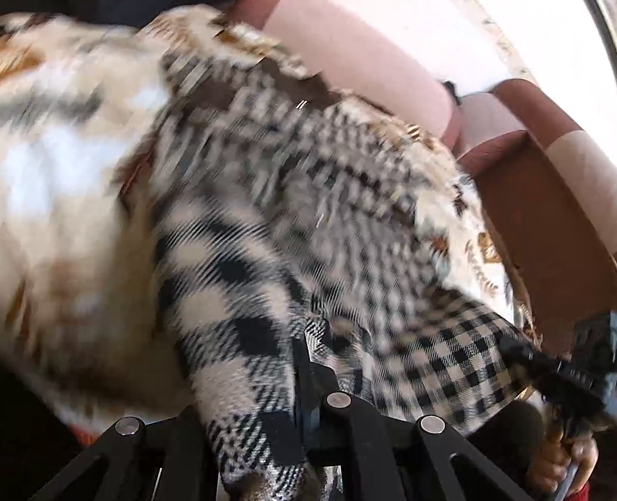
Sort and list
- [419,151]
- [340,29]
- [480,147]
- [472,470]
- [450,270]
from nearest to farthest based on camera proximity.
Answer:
[472,470] → [450,270] → [340,29] → [419,151] → [480,147]

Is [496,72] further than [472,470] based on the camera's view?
Yes

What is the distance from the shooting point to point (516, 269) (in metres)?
0.778

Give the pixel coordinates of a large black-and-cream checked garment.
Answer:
[282, 247]

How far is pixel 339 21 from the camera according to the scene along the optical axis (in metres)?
0.608

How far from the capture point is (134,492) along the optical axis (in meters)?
0.043

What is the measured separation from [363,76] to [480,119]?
0.570 m

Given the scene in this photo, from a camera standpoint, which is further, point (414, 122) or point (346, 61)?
point (414, 122)

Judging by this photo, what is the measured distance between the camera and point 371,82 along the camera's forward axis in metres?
0.710

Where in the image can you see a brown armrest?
(552,227)

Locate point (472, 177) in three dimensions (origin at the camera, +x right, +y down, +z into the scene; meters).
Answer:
(0.616, -0.273, 0.988)

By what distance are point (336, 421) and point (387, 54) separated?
0.885 metres

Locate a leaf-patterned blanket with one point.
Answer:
(12, 189)

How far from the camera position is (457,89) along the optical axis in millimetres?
995

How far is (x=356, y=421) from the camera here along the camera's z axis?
0.069m

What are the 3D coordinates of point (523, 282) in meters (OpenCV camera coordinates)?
(0.664, 0.089, 0.755)

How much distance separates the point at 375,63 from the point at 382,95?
0.092m

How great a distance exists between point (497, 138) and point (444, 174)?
0.340m

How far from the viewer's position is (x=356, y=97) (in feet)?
2.388

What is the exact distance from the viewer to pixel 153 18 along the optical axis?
35.4 centimetres
